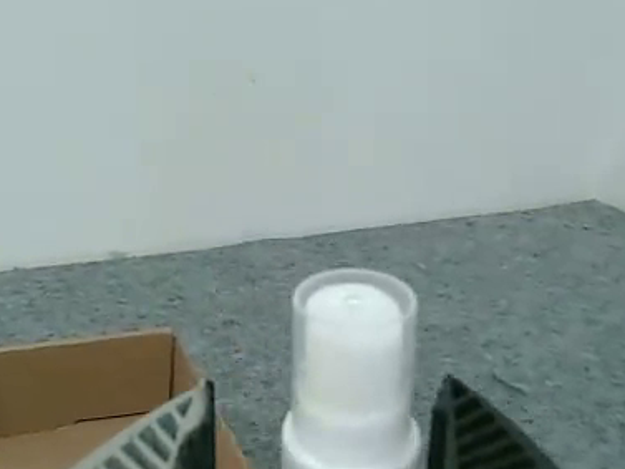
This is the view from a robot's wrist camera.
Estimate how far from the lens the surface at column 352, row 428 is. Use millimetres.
125 mm.
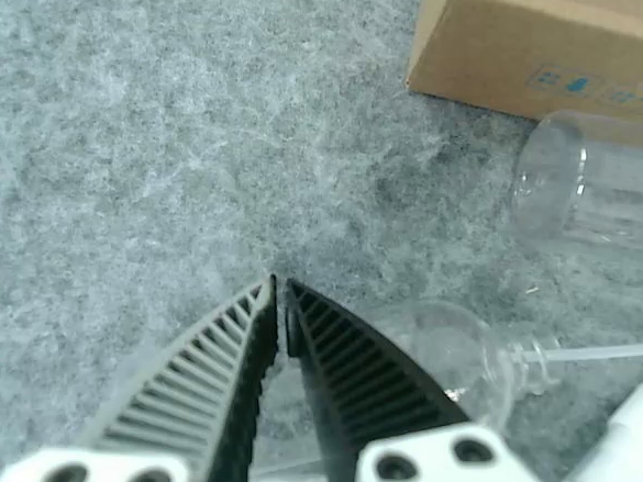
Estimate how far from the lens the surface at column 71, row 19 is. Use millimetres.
169 mm.
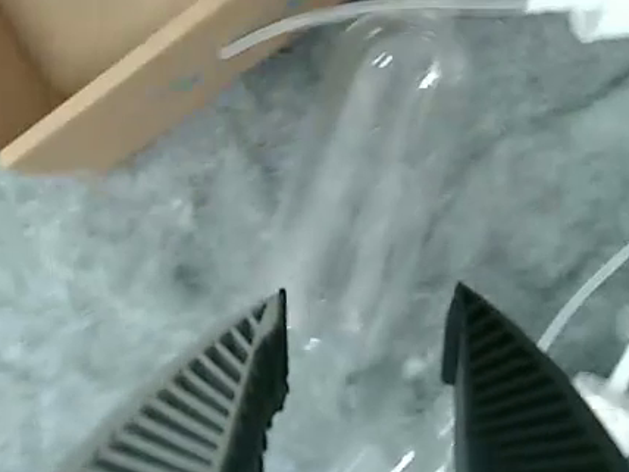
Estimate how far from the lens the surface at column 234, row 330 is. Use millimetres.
115 mm.
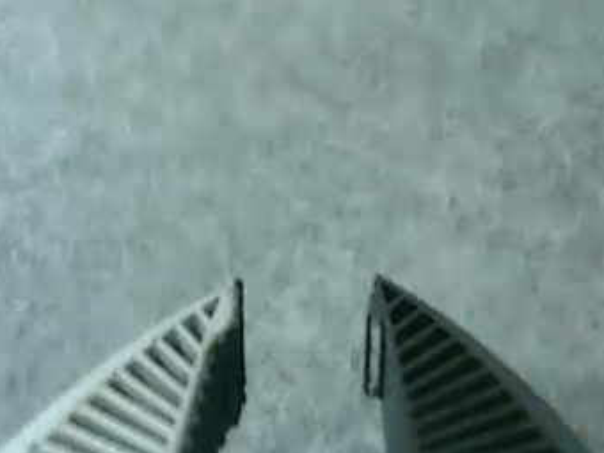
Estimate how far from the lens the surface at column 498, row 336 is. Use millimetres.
221 mm.
